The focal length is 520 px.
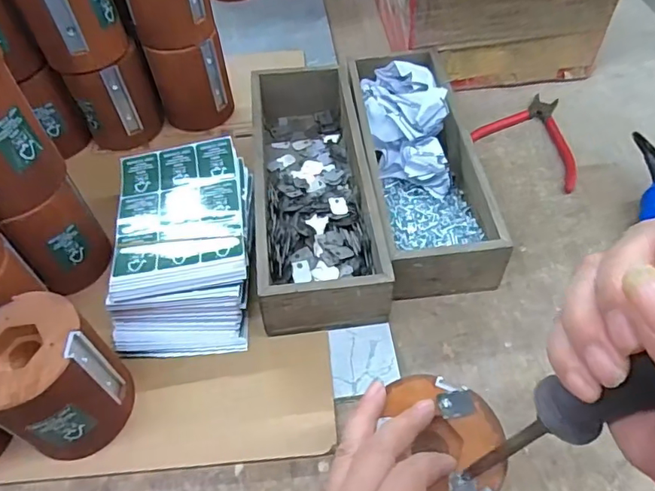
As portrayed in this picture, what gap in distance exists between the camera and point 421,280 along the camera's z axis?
42.9 cm

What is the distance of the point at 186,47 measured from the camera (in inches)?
20.23

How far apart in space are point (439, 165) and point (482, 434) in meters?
0.27

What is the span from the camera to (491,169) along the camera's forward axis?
542 mm

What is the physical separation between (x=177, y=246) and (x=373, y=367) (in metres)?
0.18

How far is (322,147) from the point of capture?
0.55 metres

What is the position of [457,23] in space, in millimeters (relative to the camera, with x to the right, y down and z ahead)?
(139, -238, 552)

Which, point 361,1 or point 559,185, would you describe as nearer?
point 559,185

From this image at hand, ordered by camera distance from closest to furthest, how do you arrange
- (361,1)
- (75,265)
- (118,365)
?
(118,365), (75,265), (361,1)

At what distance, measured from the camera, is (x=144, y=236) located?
16.40 inches

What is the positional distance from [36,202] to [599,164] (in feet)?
1.73

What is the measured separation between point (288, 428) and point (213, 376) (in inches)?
2.91

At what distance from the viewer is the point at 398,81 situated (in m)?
0.57

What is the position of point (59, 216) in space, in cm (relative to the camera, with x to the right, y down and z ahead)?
(-21.0, -2.3, 40.4)

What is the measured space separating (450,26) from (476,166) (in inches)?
7.59

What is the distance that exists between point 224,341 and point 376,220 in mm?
155

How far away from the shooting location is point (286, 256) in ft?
1.38

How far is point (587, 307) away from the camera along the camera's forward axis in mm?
166

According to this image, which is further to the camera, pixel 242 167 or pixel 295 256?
pixel 242 167

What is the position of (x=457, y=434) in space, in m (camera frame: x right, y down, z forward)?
(0.071, 0.104, 0.285)

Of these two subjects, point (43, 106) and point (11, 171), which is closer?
point (11, 171)

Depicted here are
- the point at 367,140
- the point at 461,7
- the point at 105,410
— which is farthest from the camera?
the point at 461,7

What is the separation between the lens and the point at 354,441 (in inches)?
10.75
